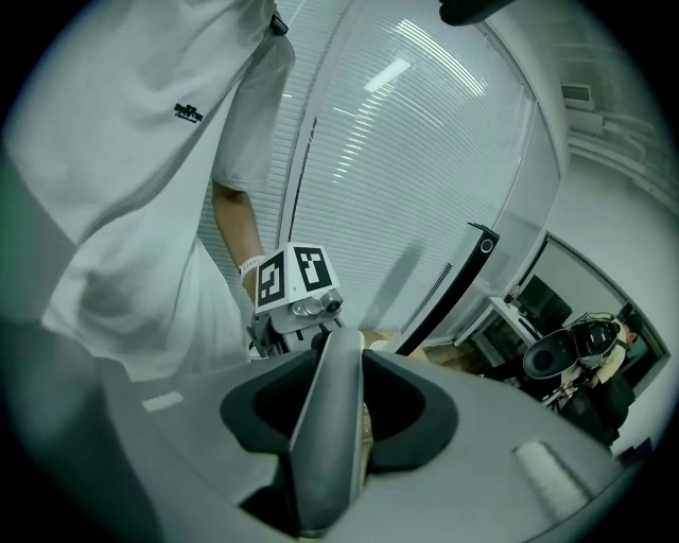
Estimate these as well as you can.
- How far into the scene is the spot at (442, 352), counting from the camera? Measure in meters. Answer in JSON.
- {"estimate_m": 1.590}
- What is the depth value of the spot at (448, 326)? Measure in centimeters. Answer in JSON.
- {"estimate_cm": 152.6}
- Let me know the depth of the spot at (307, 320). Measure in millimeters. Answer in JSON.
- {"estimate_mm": 177}
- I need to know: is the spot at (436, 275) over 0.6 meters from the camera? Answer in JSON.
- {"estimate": true}
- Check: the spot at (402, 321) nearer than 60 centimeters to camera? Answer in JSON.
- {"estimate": false}
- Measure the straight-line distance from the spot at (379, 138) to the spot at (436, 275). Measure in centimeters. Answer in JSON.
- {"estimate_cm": 84.3}
